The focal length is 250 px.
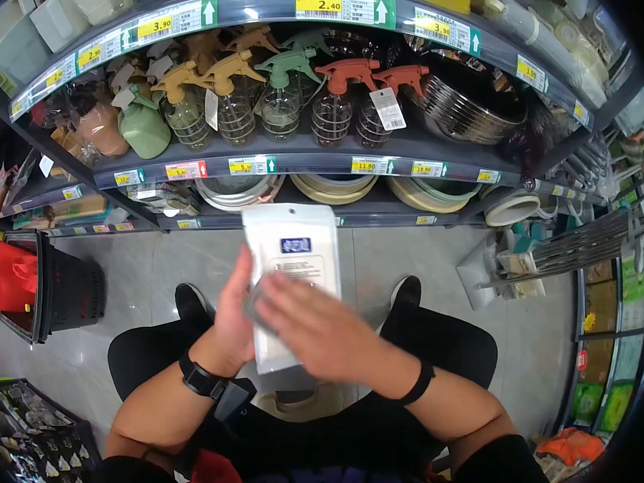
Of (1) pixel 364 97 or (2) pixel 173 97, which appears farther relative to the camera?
(1) pixel 364 97

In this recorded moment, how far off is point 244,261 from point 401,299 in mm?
721

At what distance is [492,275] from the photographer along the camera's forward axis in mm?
890

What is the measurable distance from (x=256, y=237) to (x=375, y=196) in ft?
1.96

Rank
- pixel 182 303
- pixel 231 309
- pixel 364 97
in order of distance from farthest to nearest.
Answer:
pixel 182 303
pixel 364 97
pixel 231 309

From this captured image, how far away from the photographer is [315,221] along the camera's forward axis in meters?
0.34

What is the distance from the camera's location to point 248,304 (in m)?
0.26

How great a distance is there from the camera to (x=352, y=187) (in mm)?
681

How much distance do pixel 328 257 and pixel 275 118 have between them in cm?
31.3

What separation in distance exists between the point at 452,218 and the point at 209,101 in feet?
3.10

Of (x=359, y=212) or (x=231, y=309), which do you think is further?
(x=359, y=212)

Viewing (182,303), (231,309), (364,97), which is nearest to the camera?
(231,309)

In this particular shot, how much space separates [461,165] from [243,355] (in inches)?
23.30

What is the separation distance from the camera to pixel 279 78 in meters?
0.32

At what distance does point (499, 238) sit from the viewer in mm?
946

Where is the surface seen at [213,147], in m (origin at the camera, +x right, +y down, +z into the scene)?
(-0.221, -0.194, 0.447)

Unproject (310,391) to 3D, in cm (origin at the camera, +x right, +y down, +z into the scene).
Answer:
(-3.7, 63.1, 90.3)

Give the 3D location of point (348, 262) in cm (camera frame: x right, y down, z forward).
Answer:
(10.1, 8.1, 92.9)

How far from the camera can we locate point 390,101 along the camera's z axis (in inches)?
13.32

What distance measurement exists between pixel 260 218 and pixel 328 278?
12.4 cm

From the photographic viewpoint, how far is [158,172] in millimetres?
512

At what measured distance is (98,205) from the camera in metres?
0.66

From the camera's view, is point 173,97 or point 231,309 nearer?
point 231,309
